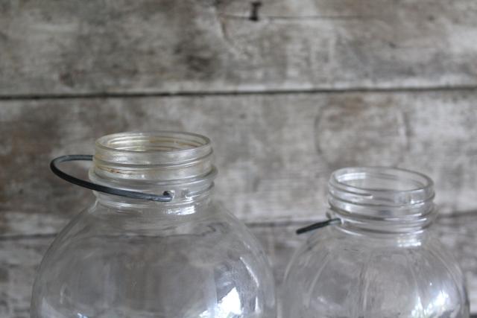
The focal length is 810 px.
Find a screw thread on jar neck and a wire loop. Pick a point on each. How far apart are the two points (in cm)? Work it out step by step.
Screw thread on jar neck: at (155, 162), depth ≈ 46.5 cm
Wire loop: at (102, 188), depth ≈ 46.4 cm
Difference in the image plane ≈ 3.3 cm
Depth difference = 46.5 − 46.4 = 0.1 cm
Straight-line distance = √(difference in the image plane² + depth difference²) = √(3.3² + 0.1²) = 3.3 cm
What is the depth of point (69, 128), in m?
0.619
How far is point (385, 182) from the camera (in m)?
0.564
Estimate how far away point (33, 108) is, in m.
0.610
